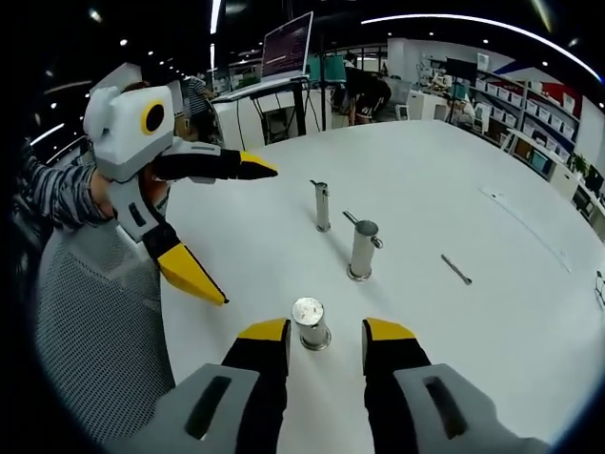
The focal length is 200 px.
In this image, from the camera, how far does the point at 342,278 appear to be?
199 mm

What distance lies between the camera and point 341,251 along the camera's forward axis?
0.225 m

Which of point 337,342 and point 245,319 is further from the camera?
point 245,319

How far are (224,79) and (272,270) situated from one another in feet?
14.982

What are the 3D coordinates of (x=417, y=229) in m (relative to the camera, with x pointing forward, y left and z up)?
(0.235, -0.151, -0.002)

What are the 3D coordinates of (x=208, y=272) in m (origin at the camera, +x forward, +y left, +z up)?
(0.221, 0.115, -0.054)

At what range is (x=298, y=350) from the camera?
149 millimetres

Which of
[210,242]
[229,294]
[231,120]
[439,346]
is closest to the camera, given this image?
[439,346]

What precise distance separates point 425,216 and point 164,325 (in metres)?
0.366

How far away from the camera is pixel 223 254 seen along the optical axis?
9.47 inches

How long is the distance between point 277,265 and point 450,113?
407.4 cm

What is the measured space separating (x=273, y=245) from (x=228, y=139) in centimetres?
202.8

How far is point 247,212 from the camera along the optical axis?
0.299 meters

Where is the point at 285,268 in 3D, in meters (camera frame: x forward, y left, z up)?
(0.215, 0.019, -0.045)

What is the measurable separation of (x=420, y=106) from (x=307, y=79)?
124.95 inches

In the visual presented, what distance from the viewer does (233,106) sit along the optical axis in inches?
64.80

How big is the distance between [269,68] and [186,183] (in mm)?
575

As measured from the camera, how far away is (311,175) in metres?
0.358

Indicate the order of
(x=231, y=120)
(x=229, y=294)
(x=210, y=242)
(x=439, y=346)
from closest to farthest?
(x=439, y=346)
(x=229, y=294)
(x=210, y=242)
(x=231, y=120)

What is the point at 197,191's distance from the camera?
1.223 ft

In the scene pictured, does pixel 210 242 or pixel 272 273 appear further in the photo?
pixel 210 242

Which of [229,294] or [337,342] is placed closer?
[337,342]

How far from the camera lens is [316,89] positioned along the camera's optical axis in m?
1.675
